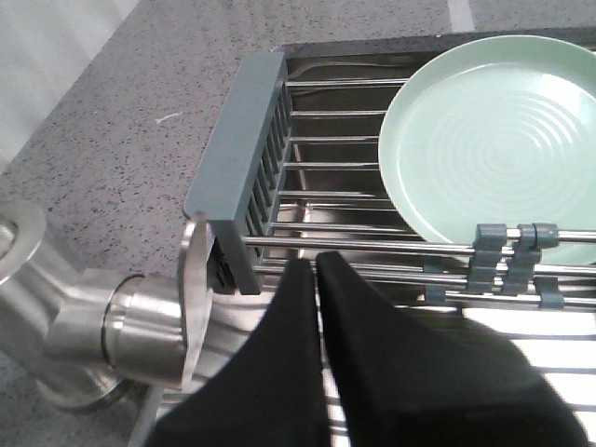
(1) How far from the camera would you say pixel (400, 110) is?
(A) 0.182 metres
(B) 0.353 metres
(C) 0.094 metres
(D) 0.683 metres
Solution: B
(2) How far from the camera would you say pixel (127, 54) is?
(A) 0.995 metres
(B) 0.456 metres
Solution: B
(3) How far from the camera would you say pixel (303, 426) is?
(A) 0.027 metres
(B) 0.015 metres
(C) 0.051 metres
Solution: C
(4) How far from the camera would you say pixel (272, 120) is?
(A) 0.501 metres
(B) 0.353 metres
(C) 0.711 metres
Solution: B
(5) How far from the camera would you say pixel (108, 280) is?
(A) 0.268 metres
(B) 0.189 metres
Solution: B
